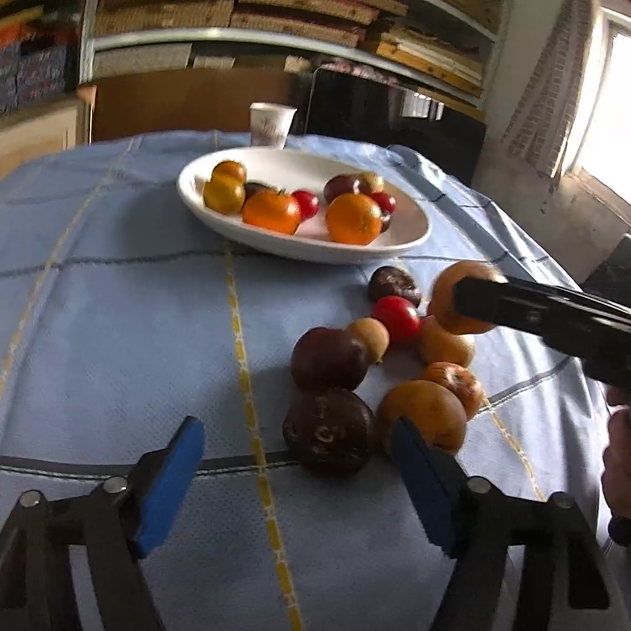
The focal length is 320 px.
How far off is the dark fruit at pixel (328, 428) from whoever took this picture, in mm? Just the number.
130
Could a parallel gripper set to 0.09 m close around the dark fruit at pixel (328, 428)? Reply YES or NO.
YES.
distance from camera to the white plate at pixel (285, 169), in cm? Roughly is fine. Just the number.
37
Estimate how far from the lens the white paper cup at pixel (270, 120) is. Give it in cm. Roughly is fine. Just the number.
40
